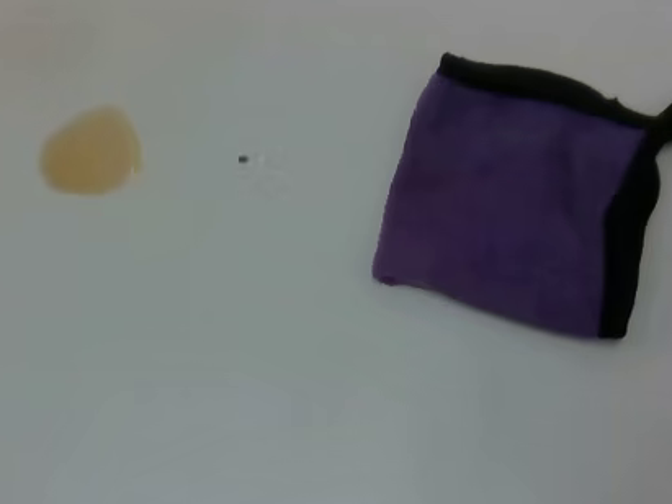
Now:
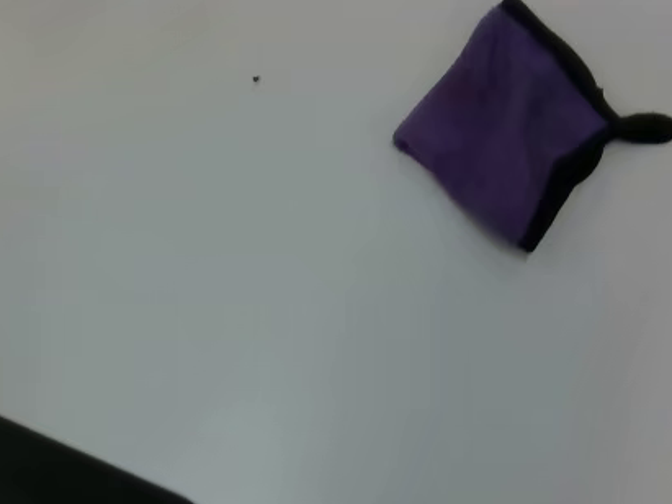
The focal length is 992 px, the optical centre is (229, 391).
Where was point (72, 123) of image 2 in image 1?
[35, 243]
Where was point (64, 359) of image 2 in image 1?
out of view
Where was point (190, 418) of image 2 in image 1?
out of view
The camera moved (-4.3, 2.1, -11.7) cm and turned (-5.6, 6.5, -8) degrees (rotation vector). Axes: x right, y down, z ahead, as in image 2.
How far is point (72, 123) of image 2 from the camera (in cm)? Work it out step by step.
Match in image 1: (35, 243)
Lens distortion: small
Corrected for the turn = (35, 243) rotated by (5.6, -6.5, 8) degrees = (-59, 101)
Disparity in x = -59 - 72 = -131 px
Pixels from centre = -59 - 229 = -288 px
Depth = (focal length × move right - pixels from centre × move ahead) / disparity = (992 × (-4.3) - (-288) × (-11.7)) / (-131) = (-4265.6 - 3369.6) / (-131) = -7635.2 / (-131) = 58.3 cm
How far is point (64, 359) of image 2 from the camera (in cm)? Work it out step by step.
Match in image 1: out of view, so can't triangulate
Estimated depth ≈ 55.5 cm
